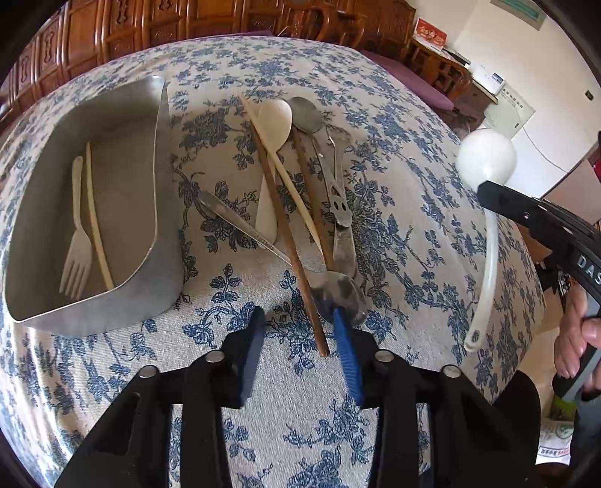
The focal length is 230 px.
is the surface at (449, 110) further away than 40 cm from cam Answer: yep
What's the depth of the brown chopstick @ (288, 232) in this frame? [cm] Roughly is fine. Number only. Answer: 15
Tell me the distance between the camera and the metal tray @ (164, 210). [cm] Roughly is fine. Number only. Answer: 10
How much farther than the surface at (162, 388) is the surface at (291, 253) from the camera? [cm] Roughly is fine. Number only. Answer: 8
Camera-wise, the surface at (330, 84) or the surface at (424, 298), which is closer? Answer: surface at (424, 298)
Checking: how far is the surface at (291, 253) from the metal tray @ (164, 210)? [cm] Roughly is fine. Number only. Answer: 8
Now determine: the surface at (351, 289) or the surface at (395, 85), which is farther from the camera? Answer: surface at (395, 85)
